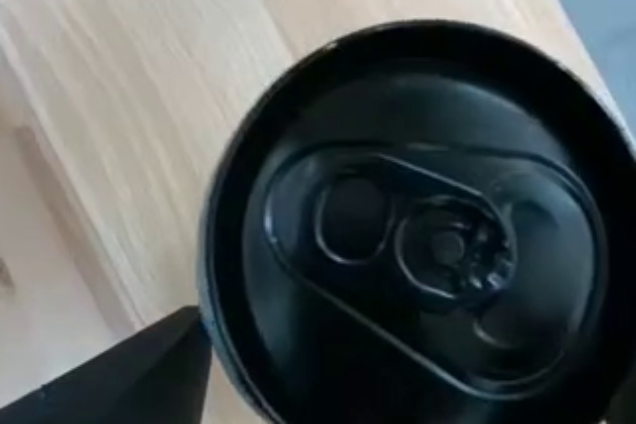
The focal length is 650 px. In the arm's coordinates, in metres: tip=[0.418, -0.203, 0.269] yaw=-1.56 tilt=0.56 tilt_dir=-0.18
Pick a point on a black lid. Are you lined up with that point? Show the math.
Black lid: at (426, 254)
Spot straight below the gripper: (415, 339)
Offset right in the picture ~ -0.003 m
Offset up in the picture ~ 0.012 m
Picture right, in the arm's axes = (cos(yaw), sin(yaw)) = (cos(-1.56), sin(-1.56)) = (0.011, -1.000)
Picture up, in the arm's axes = (-sin(yaw), cos(yaw)) = (1.000, 0.011)
Move = offset right * picture right + offset up * picture up = -0.003 * (0.011, -1.000) + 0.012 * (1.000, 0.011) = (0.012, 0.003) m
Goal = tip + move = (0.418, -0.203) + (0.012, 0.003) = (0.430, -0.200) m
Length of the move = sqrt(0.012**2 + 0.003**2) = 0.012 m
Lined up (within 0.02 m)? 0.012 < 0.02, so yes
